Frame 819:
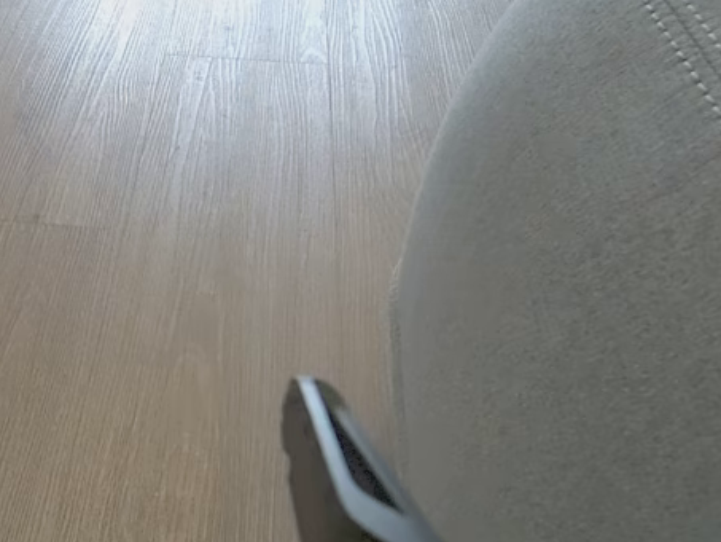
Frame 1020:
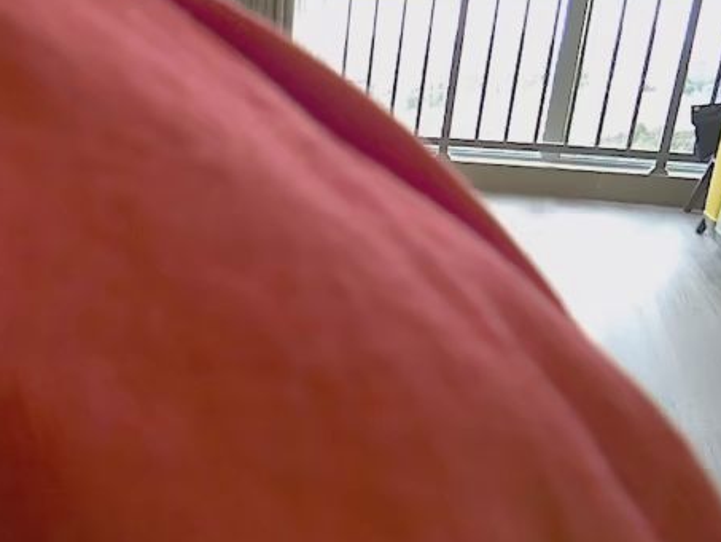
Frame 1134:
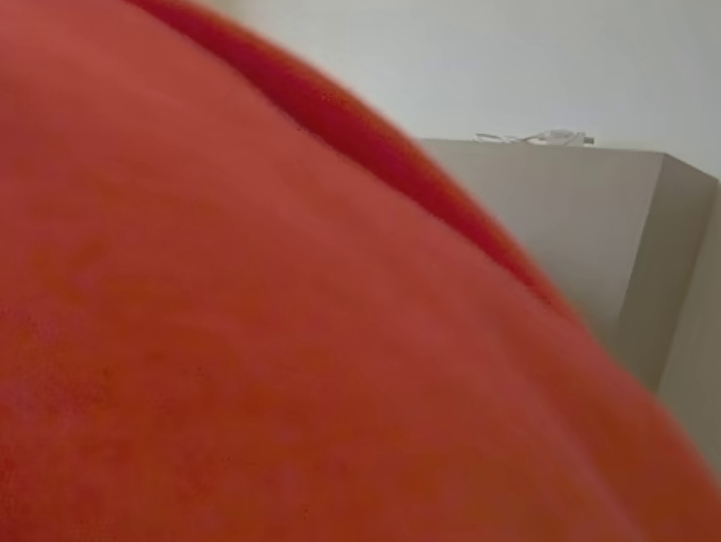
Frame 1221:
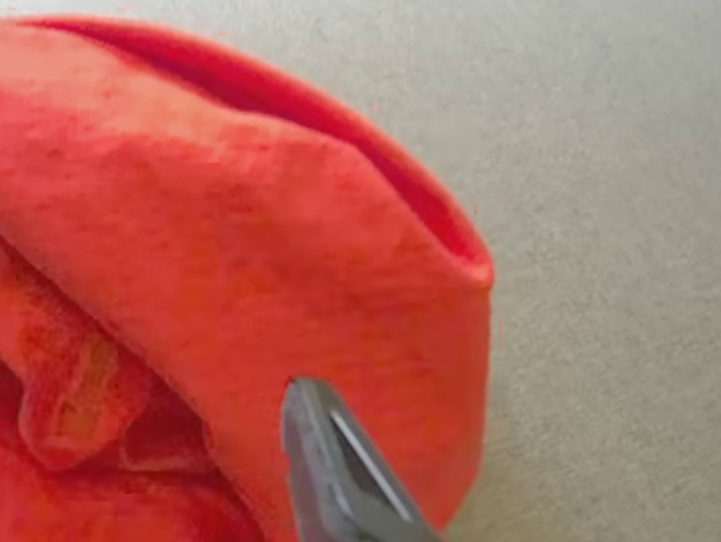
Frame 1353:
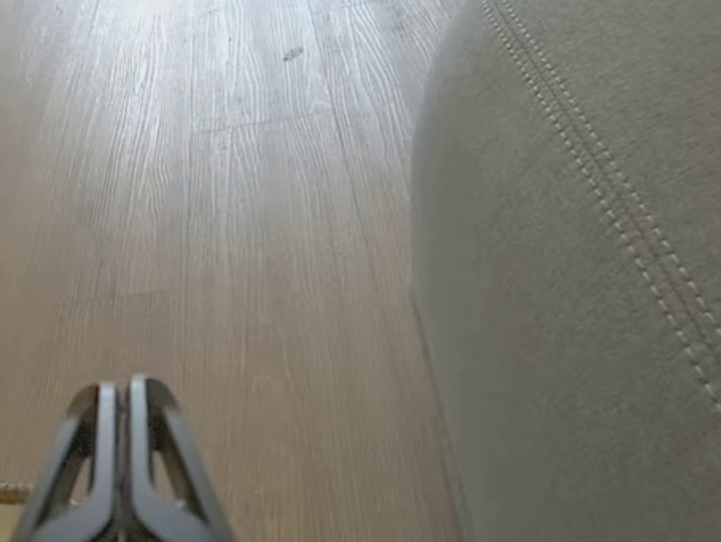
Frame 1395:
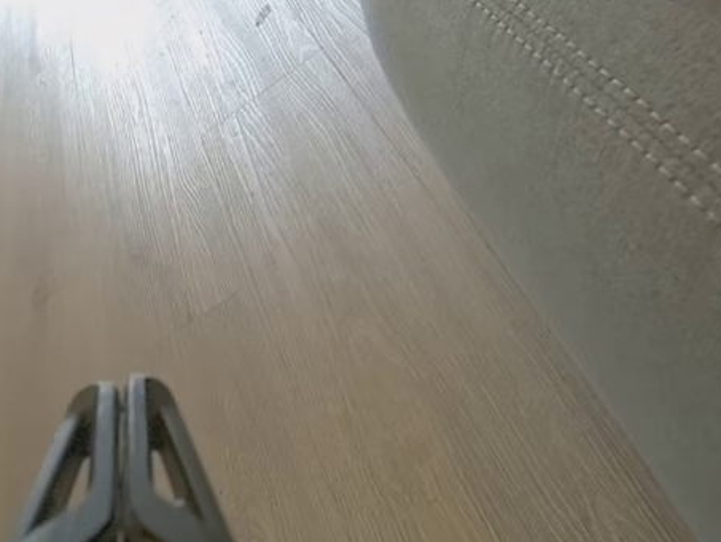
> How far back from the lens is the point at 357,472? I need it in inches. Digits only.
23.9
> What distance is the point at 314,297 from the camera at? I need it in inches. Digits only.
28.7
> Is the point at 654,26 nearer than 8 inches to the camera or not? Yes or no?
no
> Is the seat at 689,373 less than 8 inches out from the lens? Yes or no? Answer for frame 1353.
no
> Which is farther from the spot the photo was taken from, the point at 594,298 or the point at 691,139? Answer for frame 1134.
point at 691,139
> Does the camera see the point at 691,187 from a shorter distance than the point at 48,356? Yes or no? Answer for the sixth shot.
yes
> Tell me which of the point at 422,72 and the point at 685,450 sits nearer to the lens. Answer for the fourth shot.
point at 685,450
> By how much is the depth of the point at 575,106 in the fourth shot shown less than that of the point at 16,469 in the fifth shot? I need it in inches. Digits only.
6.2
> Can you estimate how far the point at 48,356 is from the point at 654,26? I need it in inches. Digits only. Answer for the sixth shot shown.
29.9
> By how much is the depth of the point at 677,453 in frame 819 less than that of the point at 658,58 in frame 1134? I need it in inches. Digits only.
46.6
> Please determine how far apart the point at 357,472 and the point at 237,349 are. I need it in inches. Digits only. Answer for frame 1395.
7.1
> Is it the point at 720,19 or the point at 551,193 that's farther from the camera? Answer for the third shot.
point at 720,19
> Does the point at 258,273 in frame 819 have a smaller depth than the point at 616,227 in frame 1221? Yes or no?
no
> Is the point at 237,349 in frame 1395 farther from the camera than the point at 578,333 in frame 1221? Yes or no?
yes
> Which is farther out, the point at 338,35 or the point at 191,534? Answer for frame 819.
point at 338,35
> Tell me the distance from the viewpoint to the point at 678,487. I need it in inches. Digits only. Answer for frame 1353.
10.1
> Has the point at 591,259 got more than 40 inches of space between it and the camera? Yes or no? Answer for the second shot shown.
yes
